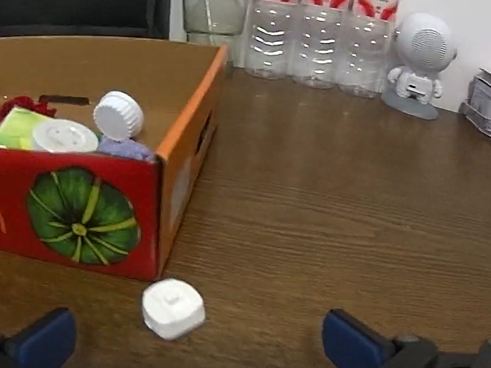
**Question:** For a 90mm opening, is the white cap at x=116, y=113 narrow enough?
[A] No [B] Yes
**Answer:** [B]

